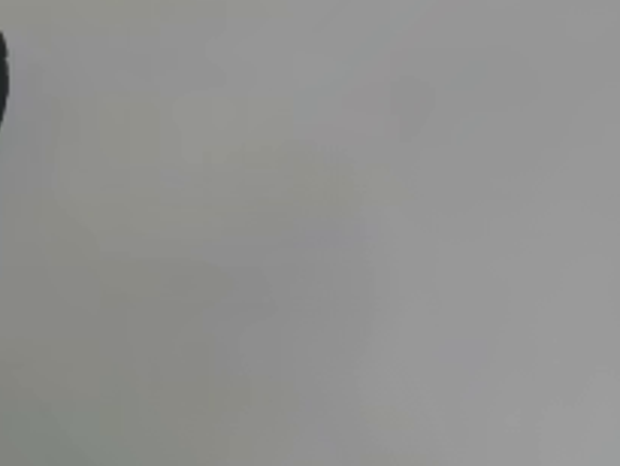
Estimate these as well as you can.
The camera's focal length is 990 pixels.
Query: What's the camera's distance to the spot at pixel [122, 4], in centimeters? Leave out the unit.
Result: 35.3
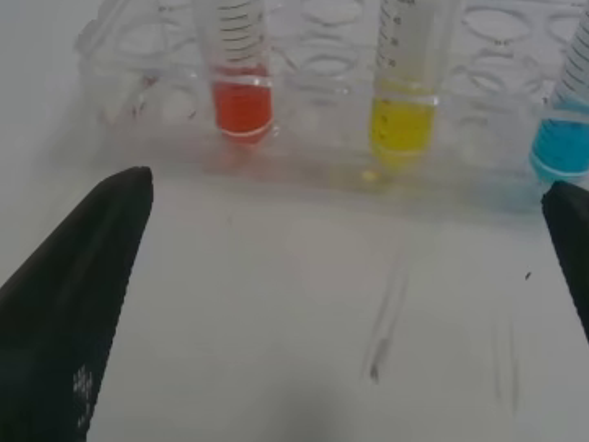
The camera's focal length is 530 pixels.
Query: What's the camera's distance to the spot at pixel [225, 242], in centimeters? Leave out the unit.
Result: 24.7
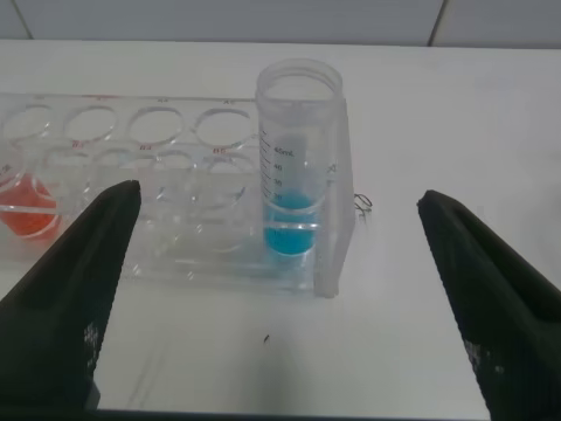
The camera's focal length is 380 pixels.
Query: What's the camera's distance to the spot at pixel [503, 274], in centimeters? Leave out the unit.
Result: 8.9
